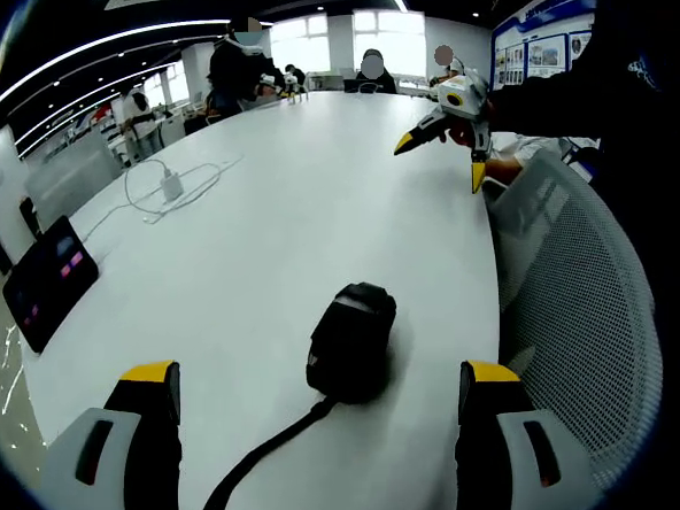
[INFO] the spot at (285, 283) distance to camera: 28.0 centimeters.
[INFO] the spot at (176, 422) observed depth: 6.1 centimeters.
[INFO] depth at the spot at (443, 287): 27.3 centimeters.
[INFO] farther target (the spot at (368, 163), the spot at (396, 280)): The spot at (368, 163).
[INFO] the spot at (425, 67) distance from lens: 362.8 centimeters.
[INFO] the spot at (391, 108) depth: 107.2 centimeters.
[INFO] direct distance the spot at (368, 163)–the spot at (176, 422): 55.1 centimeters.
